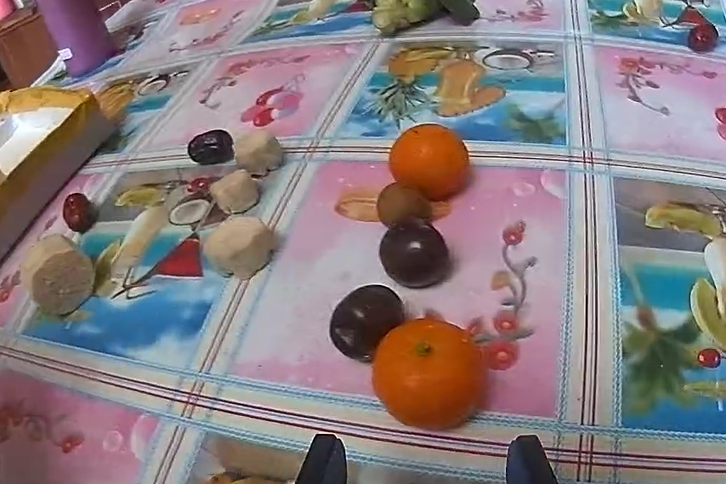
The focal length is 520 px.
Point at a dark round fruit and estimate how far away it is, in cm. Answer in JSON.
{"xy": [370, 311], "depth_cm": 17.3}
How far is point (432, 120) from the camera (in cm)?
27.4
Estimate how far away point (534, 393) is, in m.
0.173
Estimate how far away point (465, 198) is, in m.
0.233
